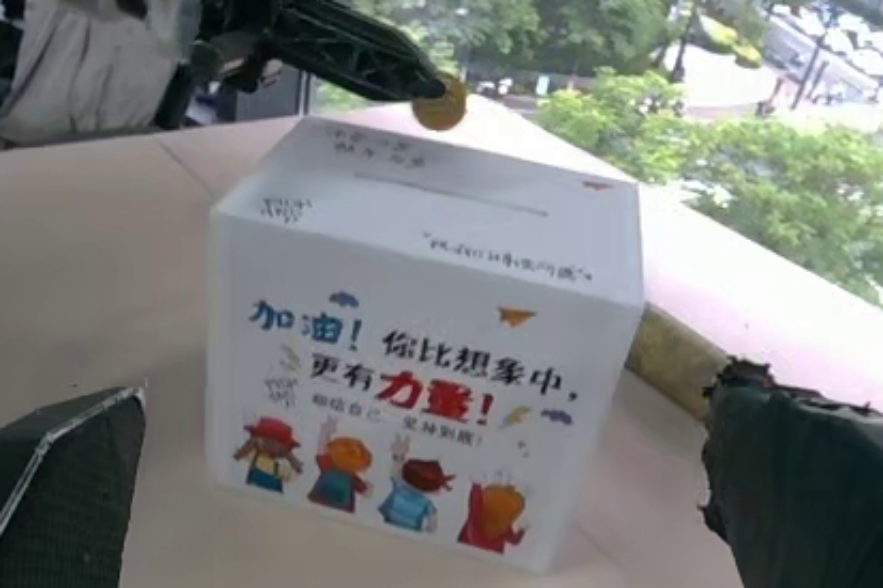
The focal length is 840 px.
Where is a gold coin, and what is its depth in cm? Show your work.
Position in the image: (443, 112)
Edges: (422, 125), (464, 86)
Span in pixels = √((464 − 422)² + (125 − 86)²) = 57 px
Physical span ≈ 2.6 cm
Distance from the camera = focal length × physical span / span in pixels = 840 × 2.6 / 57 = 38.3 cm
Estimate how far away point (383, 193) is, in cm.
35.2
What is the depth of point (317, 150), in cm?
37.8
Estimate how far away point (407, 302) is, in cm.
32.3
